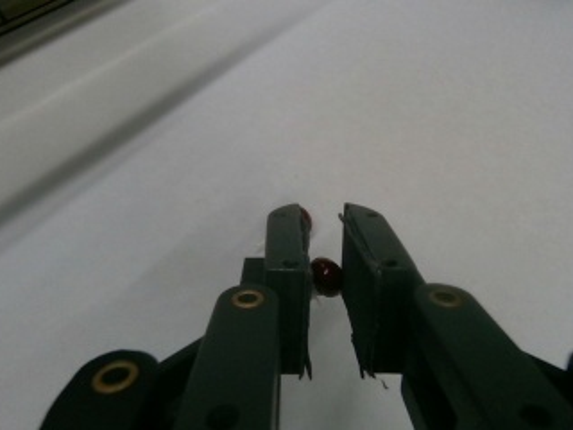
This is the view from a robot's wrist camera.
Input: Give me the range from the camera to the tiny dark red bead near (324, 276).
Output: 93 mm.
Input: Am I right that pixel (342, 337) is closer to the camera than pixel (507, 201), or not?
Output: Yep.
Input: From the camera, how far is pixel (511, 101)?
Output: 183 mm.
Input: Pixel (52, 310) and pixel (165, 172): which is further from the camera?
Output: Pixel (165, 172).
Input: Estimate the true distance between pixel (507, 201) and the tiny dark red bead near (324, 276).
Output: 104 mm.
